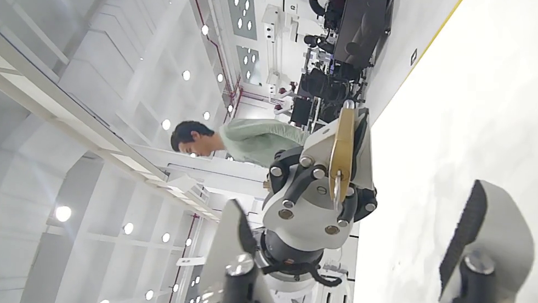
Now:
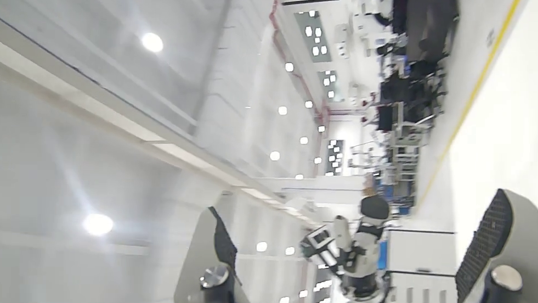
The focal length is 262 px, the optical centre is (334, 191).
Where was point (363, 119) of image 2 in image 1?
[277, 107]
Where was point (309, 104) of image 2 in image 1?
[220, 78]
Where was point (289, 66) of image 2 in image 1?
[205, 28]
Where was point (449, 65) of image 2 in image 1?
[371, 76]
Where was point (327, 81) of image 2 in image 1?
[246, 59]
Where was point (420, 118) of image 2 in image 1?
[335, 119]
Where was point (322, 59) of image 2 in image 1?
[245, 34]
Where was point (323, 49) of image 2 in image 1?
[249, 25]
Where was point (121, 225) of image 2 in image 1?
out of view
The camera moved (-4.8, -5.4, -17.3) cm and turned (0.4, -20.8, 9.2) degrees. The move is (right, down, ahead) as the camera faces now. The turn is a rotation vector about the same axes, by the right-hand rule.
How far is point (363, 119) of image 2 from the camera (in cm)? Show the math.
Same point in image 1: (277, 107)
Lens distortion: small
Without the rotation = (277, 107) rotated by (-0.4, 20.8, -9.2) degrees = (361, 113)
Shift in y = 113 - 119 = -6 px, too small to triangulate
Depth by eye ~ 753.7 cm
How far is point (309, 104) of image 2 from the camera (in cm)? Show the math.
Same point in image 1: (220, 78)
Lens distortion: small
Without the rotation = (220, 78) rotated by (-0.4, 20.8, -9.2) degrees = (307, 101)
Shift in y = 101 - 104 = -3 px, too small to triangulate
Depth by eye ~ 786.7 cm
